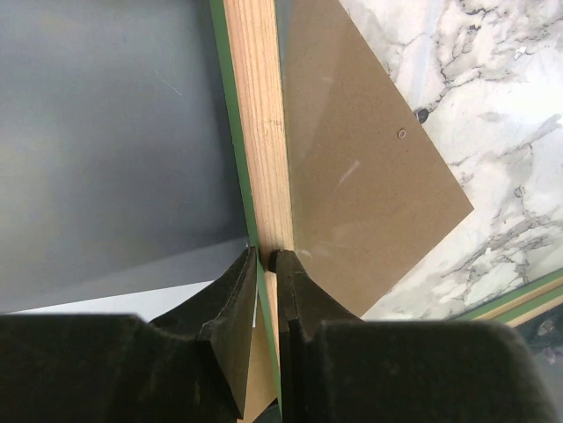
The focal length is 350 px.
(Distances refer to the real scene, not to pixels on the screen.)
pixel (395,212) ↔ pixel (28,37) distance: 18 cm.
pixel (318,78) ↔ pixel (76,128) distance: 9 cm.
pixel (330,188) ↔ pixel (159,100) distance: 9 cm.
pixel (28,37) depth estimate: 10 cm.
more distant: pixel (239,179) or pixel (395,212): Pixel (395,212).
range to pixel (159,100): 12 cm.
